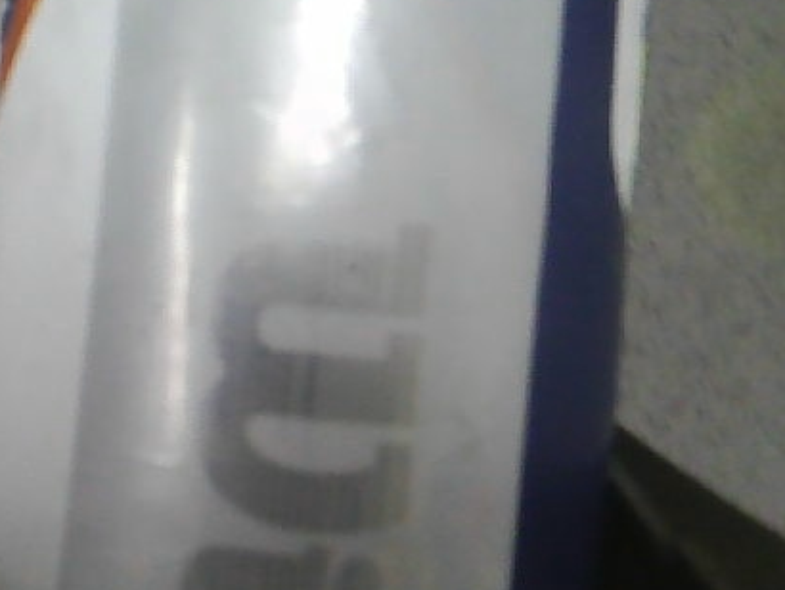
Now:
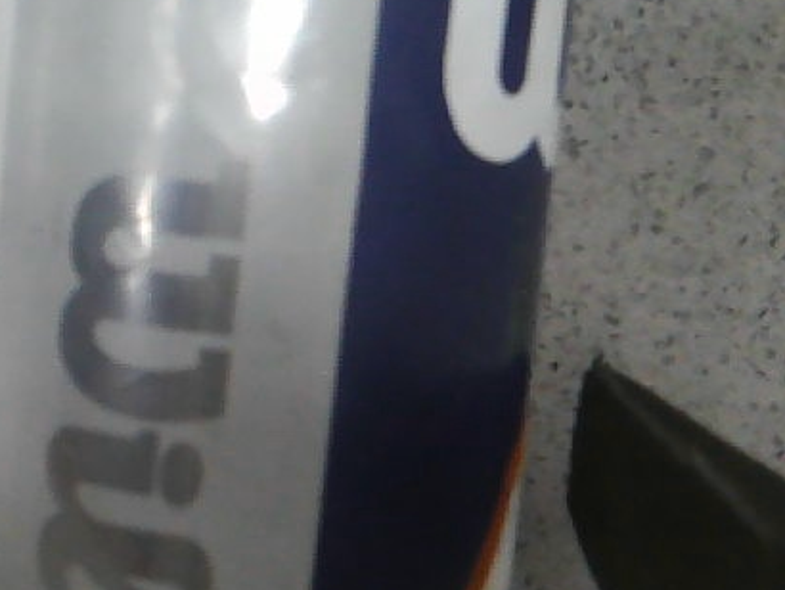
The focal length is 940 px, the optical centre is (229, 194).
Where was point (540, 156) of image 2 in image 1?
moved
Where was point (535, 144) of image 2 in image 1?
moved
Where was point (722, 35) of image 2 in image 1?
out of view
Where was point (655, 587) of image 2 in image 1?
on the gripper
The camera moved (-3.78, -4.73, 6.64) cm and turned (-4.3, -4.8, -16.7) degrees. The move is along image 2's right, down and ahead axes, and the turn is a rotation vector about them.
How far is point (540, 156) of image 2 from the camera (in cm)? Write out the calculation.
Match in image 1: it moved, so can't triangulate
Estimated depth ≈ 8.9 cm
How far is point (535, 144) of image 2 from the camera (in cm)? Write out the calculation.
Match in image 1: it moved, so can't triangulate
Estimated depth ≈ 8.8 cm
